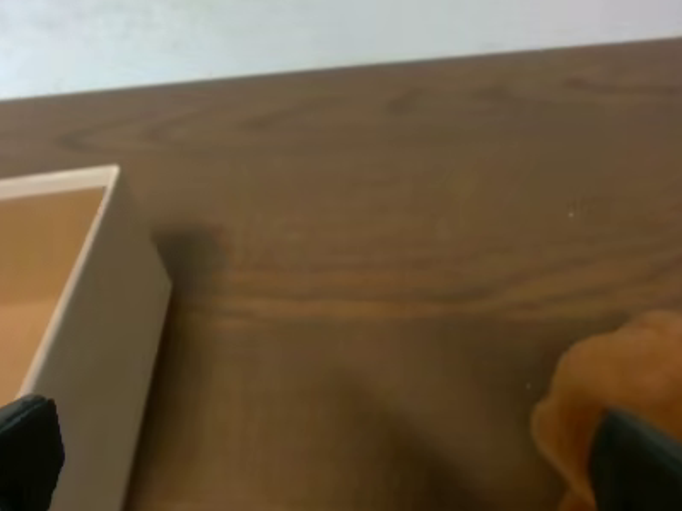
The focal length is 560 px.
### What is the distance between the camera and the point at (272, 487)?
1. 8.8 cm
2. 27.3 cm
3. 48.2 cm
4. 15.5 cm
2

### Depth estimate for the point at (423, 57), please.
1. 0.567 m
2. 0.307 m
1

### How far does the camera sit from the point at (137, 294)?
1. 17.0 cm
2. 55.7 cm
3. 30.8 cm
3

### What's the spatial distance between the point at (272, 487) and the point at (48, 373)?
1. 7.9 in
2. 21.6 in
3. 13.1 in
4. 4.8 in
4

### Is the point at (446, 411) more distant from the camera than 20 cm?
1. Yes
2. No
1

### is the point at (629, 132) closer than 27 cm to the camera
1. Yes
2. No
2

